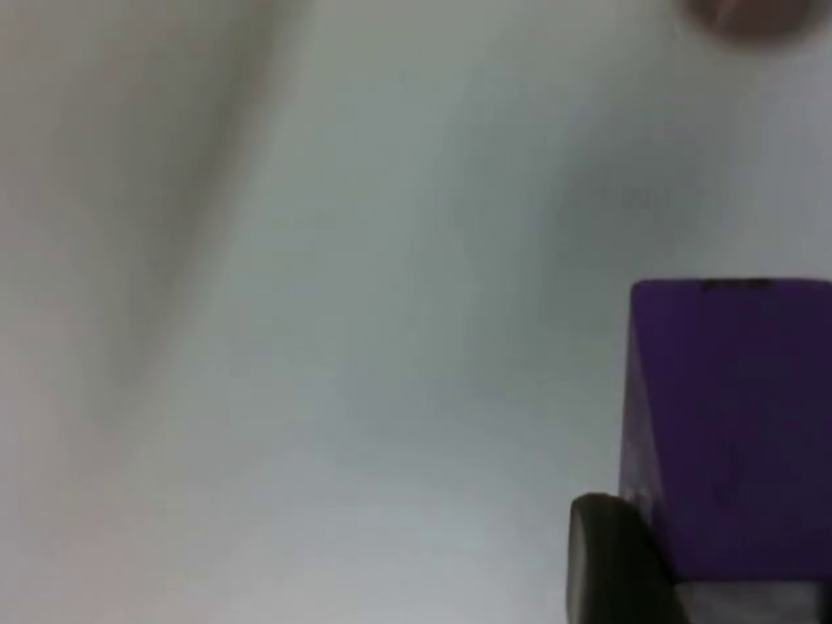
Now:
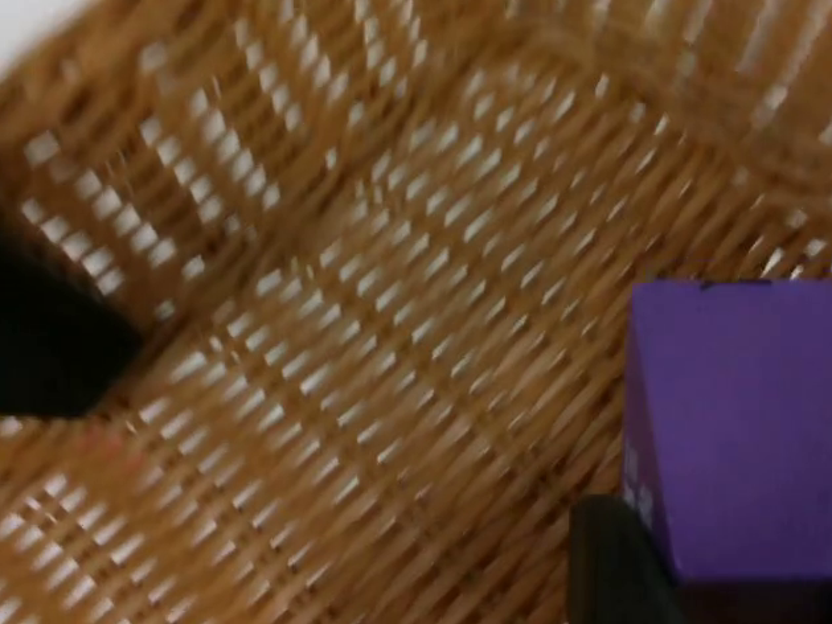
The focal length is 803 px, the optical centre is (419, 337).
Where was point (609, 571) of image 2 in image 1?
on the gripper
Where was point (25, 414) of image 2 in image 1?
out of view
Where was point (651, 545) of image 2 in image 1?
on the gripper
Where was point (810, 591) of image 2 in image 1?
on the gripper
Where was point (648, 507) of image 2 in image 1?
on the gripper
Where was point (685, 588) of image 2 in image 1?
on the gripper
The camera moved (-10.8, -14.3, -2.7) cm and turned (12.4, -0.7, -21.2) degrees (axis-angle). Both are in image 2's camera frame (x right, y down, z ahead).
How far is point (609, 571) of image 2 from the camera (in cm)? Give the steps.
Match in image 1: it moves with the camera, so can't triangulate
Depth ~ 9.0 cm
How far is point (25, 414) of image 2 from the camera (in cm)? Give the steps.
Match in image 1: out of view, so can't triangulate
Depth ~ 16.0 cm
